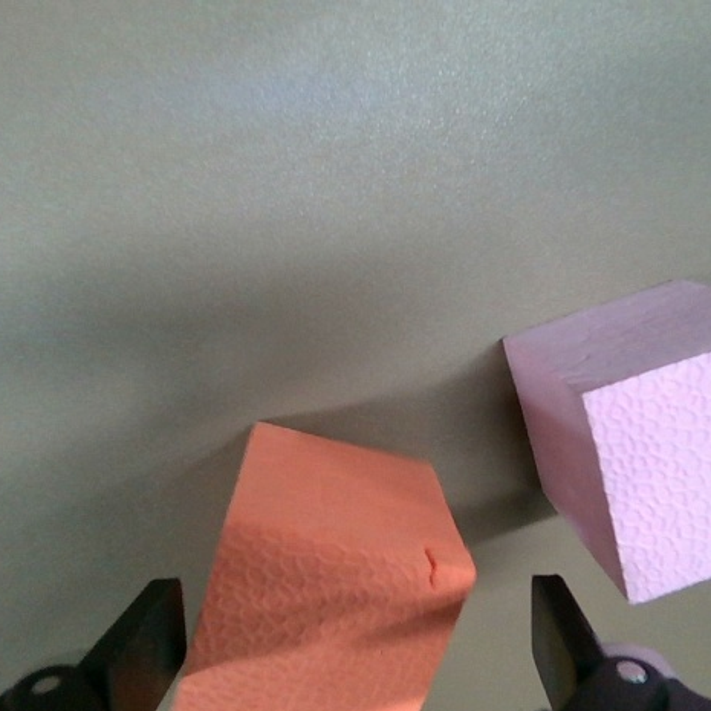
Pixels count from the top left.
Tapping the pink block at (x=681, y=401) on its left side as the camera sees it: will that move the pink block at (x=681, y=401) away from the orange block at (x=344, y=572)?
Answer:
yes
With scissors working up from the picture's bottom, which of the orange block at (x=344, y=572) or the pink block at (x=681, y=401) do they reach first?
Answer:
the orange block
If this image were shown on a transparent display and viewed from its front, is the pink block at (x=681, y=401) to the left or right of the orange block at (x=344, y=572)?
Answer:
right
